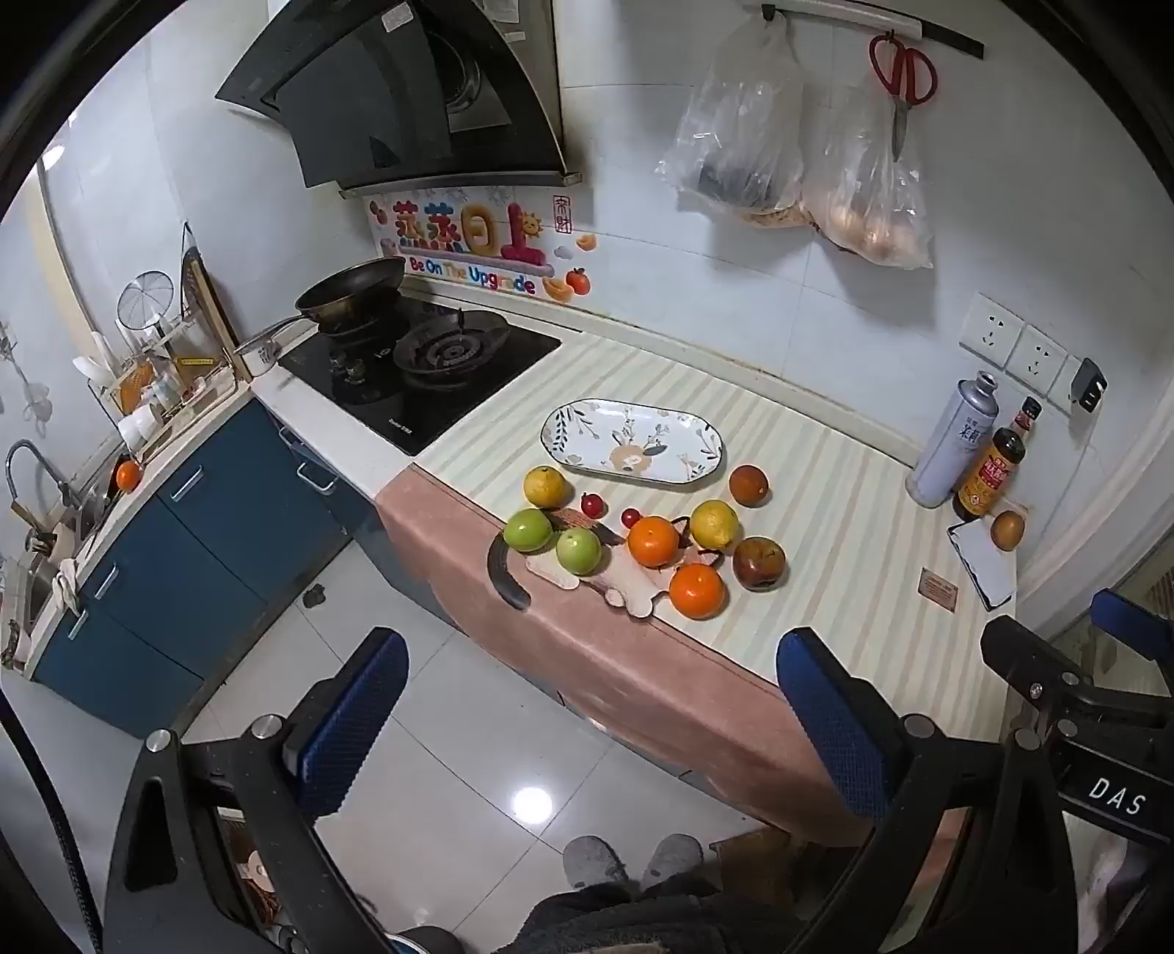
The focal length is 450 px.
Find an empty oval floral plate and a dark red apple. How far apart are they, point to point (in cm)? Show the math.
Empty oval floral plate: pixel (630, 439), depth ~ 71.1 cm
Dark red apple: pixel (759, 563), depth ~ 50.5 cm
Gap in the image plane ~ 21.8 cm
Depth gap = 71.1 - 50.5 = 20.6 cm
Distance = sqrt(gap in the image plane**2 + depth gap**2) = sqrt(21.8**2 + 20.6**2) = 30.0 cm
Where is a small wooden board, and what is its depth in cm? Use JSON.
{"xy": [624, 579], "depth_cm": 56.1}
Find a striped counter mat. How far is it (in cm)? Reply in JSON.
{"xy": [821, 529], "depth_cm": 59.2}
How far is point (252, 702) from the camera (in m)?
1.141
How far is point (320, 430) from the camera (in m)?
0.787
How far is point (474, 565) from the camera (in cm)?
58.3
